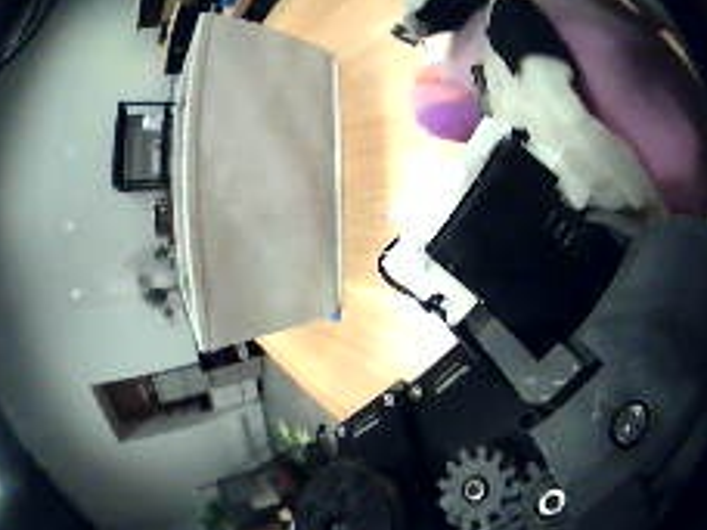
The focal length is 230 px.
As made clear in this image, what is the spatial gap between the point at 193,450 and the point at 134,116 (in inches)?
167.88

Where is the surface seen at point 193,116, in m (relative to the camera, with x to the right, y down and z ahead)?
(-0.116, -0.114, 0.129)

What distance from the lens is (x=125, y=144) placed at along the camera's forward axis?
56.59 inches

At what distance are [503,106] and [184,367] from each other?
2993 mm

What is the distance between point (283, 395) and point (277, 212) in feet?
9.06

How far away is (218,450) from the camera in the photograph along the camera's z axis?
2.44 metres

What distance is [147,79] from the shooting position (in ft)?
4.62

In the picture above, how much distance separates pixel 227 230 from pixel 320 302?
124 millimetres

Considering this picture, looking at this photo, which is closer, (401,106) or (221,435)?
(401,106)

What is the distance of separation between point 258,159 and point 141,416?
384.1 cm

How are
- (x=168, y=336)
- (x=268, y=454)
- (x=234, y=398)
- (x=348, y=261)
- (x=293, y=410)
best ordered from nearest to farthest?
1. (x=348, y=261)
2. (x=168, y=336)
3. (x=293, y=410)
4. (x=234, y=398)
5. (x=268, y=454)

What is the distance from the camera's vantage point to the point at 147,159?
1629mm

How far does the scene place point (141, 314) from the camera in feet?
5.54

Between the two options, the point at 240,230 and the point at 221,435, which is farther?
the point at 221,435

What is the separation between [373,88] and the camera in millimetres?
190

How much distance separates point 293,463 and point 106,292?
2401mm

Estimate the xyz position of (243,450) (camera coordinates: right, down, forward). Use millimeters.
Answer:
(-1559, 2918, 2728)

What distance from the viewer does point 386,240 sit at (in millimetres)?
212

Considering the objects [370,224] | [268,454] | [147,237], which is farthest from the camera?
[268,454]

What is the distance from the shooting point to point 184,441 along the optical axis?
6.859ft

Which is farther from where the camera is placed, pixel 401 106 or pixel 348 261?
pixel 348 261

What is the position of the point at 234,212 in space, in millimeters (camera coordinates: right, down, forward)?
(-95, -43, 168)

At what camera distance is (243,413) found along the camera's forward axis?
8.878 ft
